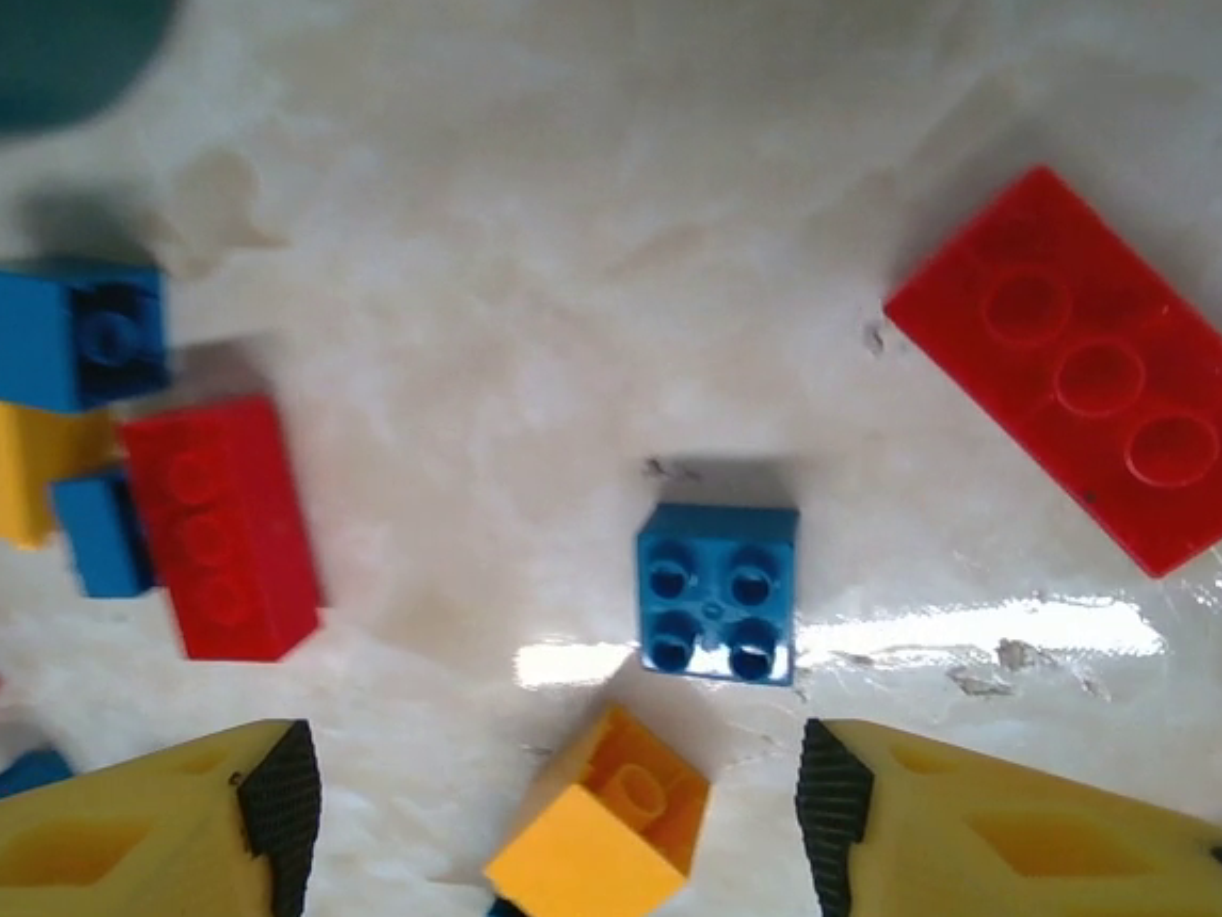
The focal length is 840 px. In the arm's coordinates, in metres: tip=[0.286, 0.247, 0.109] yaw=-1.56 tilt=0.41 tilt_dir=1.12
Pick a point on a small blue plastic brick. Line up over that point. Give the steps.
Small blue plastic brick: at (713, 564)
Spot straight below the gripper: (709, 509)
Offset right in the picture: about 0.002 m
Offset up in the picture: about -0.009 m
Picture right, in the arm's axes = (cos(yaw), sin(yaw)) = (cos(-1.56), sin(-1.56)) = (0.011, -1.000)
Picture up, in the arm's axes = (-sin(yaw), cos(yaw)) = (1.000, 0.011)
Move = offset right * picture right + offset up * picture up = 0.002 * (0.011, -1.000) + (-0.009) * (1.000, 0.011) = (-0.009, -0.002) m
Target = tip + move = (0.286, 0.247) + (-0.009, -0.002) = (0.277, 0.245) m
Distance to move = sqrt((-0.009)^2 + (-0.002)^2) = 0.009 m
Already lined up (within 0.02 m)? 0.009 < 0.02, so yes
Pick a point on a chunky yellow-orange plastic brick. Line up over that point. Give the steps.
Chunky yellow-orange plastic brick: at (600, 849)
Spot straight below the gripper: (709, 509)
Offset right in the picture: about -0.017 m
Offset up in the picture: about -0.074 m
Picture right, in the arm's axes = (cos(yaw), sin(yaw)) = (cos(-1.56), sin(-1.56)) = (0.011, -1.000)
Picture up, in the arm's axes = (-sin(yaw), cos(yaw)) = (1.000, 0.011)
Move = offset right * picture right + offset up * picture up = -0.017 * (0.011, -1.000) + (-0.074) * (1.000, 0.011) = (-0.074, 0.016) m
Target = tip + move = (0.286, 0.247) + (-0.074, 0.016) = (0.212, 0.263) m
Distance to move = sqrt((-0.074)^2 + 0.016^2) = 0.076 m
Already lined up (within 0.02 m)? 0.076 >= 0.02, so no
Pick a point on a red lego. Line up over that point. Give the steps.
Red lego: at (1073, 344)
Spot straight below the gripper: (709, 509)
Offset right in the picture: about 0.058 m
Offset up in the picture: about 0.037 m
Picture right, in the arm's axes = (cos(yaw), sin(yaw)) = (cos(-1.56), sin(-1.56)) = (0.011, -1.000)
Picture up, in the arm's axes = (-sin(yaw), cos(yaw)) = (1.000, 0.011)
Move = offset right * picture right + offset up * picture up = 0.058 * (0.011, -1.000) + 0.037 * (1.000, 0.011) = (0.038, -0.058) m
Target = tip + move = (0.286, 0.247) + (0.038, -0.058) = (0.324, 0.189) m
Distance to move = sqrt(0.038^2 + (-0.058)^2) = 0.069 m
Already lined up (within 0.02 m)? 0.069 >= 0.02, so no
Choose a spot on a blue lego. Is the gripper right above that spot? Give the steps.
Blue lego: at (97, 515)
Spot straight below the gripper: (709, 509)
Offset right in the picture: about -0.143 m
Offset up in the picture: about -0.011 m
Picture right, in the arm's axes = (cos(yaw), sin(yaw)) = (cos(-1.56), sin(-1.56)) = (0.011, -1.000)
Picture up, in the arm's axes = (-sin(yaw), cos(yaw)) = (1.000, 0.011)
Move = offset right * picture right + offset up * picture up = -0.143 * (0.011, -1.000) + (-0.011) * (1.000, 0.011) = (-0.013, 0.143) m
Target = tip + move = (0.286, 0.247) + (-0.013, 0.143) = (0.273, 0.390) m
Distance to move = sqrt((-0.013)^2 + 0.143^2) = 0.144 m
Lined up (within 0.02 m)? 0.144 >= 0.02, so no
